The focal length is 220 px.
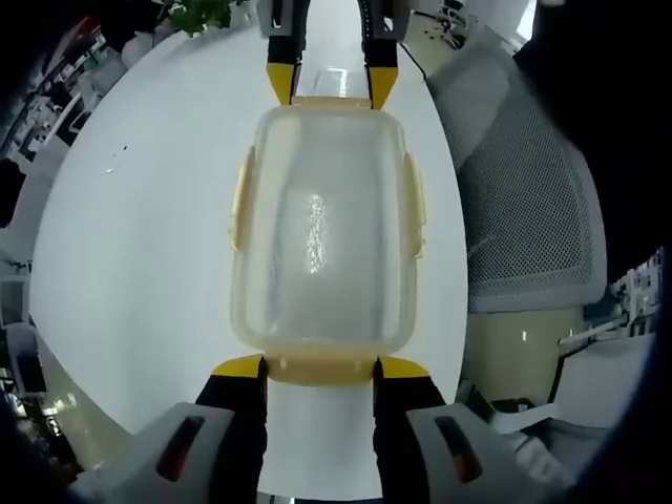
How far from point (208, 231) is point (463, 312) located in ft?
0.983

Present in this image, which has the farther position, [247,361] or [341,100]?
[341,100]

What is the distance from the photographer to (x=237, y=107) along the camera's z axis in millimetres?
274

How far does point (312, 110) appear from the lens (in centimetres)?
15.5

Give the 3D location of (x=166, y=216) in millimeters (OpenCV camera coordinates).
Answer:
(-214, -48, 228)

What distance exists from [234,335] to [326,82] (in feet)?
1.288

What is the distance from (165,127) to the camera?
0.270m

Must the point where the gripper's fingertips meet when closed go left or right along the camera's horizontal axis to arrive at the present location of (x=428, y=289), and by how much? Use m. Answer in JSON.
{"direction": "right", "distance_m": 0.104}

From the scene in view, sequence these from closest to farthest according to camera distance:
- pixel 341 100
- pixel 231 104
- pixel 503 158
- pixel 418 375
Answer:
pixel 418 375
pixel 341 100
pixel 503 158
pixel 231 104

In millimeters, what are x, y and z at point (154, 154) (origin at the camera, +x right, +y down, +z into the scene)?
(-294, -165, 254)

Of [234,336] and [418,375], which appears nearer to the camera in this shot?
[418,375]

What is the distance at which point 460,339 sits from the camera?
7.96 inches

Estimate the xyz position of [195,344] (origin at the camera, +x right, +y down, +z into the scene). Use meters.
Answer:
(-0.147, 0.098, 0.194)

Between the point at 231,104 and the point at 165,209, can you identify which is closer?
the point at 165,209

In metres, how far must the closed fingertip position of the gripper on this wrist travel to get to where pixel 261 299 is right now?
0.076

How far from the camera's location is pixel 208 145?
254 millimetres

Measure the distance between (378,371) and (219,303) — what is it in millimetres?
177

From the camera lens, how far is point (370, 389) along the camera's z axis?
7.45 inches

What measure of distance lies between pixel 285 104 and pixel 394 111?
21.2 centimetres

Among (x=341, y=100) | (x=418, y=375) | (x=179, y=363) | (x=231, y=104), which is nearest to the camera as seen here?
(x=418, y=375)

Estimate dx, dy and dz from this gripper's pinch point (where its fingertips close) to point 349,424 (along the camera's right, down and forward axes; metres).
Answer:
(0.021, 0.125, 0.055)

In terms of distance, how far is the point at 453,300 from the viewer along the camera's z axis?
21.2cm

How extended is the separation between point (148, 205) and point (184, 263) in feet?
0.404

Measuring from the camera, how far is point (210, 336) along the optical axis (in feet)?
0.646

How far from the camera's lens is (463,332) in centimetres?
20.4

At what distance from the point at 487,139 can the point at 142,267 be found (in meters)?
0.514

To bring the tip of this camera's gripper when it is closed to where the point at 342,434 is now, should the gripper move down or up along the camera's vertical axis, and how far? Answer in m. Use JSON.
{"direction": "down", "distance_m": 0.137}
